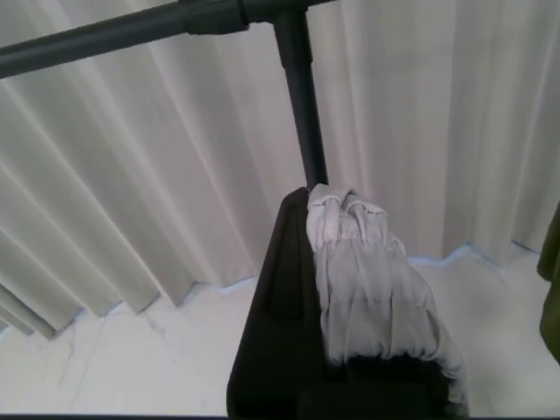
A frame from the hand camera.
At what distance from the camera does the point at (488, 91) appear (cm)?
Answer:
About 97.5cm.
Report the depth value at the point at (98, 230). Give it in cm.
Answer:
It's 126.2cm away.
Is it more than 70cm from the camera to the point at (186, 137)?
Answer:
yes
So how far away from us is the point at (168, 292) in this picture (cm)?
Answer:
I'd estimate 144.2cm.
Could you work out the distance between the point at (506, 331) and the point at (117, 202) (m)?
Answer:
Estimated: 1.272m.
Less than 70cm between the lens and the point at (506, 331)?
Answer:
no
